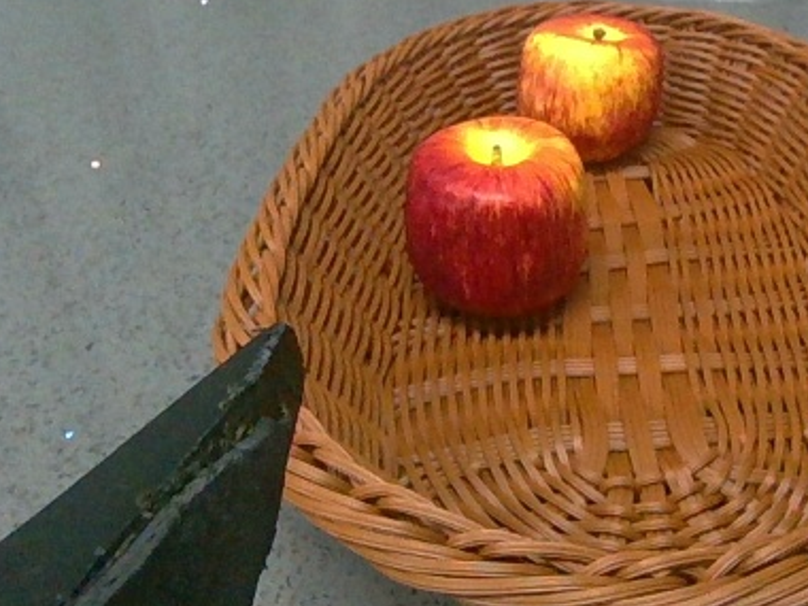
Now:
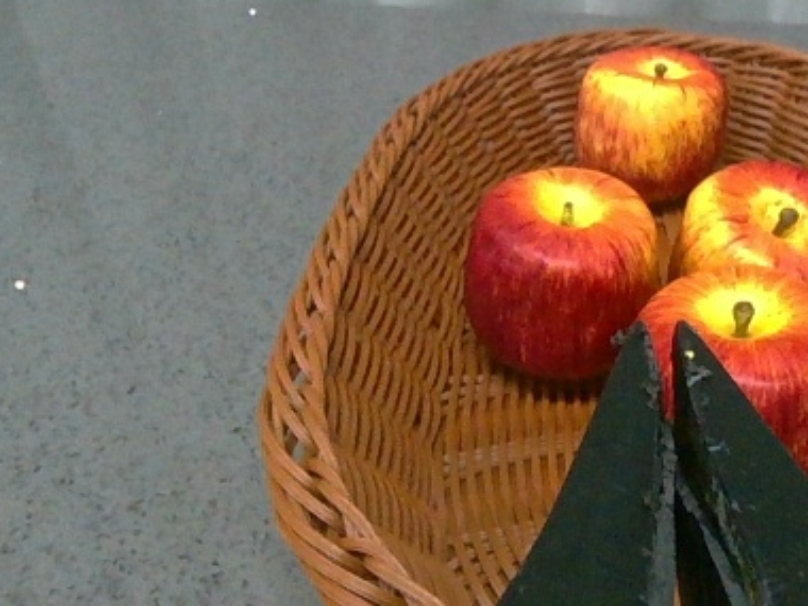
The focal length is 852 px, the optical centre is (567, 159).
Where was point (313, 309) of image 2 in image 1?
[265, 248]
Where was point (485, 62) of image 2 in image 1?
[431, 32]
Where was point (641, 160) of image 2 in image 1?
[579, 117]
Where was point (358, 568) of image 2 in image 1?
[307, 458]
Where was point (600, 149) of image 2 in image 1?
[541, 108]
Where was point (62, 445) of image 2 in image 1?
[22, 397]
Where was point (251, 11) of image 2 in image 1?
[203, 1]
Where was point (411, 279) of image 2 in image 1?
[361, 230]
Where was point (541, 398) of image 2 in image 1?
[487, 336]
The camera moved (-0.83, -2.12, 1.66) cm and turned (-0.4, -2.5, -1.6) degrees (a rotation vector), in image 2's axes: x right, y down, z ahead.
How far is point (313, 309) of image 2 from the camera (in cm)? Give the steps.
Match in image 1: (265, 248)
Lens distortion: small
With the camera's turn undone = (265, 248) rotated by (0.4, 2.5, 1.6) degrees = (304, 233)
Parallax in y = 233 − 309 = -76 px
Pixels from centre = 233 − 159 = 74 px
Depth = (focal length × move down − pixels from centre × move ahead) / parallax = (852 × (-2.12) − 74 × 1.66) / (-76) = (-1806.24 − 122.84) / (-76) = -1929.08 / (-76) = 25.4 cm
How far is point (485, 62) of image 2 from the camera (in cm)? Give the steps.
Match in image 1: (431, 32)
Lens distortion: small
With the camera's turn undone = (431, 32) rotated by (0.4, 2.5, 1.6) degrees = (472, 23)
Parallax in y = 23 − 62 = -39 px
Pixels from centre = 23 − 159 = -136 px
Depth = (focal length × move down − pixels from centre × move ahead) / parallax = (852 × (-2.12) − (-136) × 1.66) / (-39) = (-1806.24 − (-225.76)) / (-39) = -1580.48 / (-39) = 40.5 cm
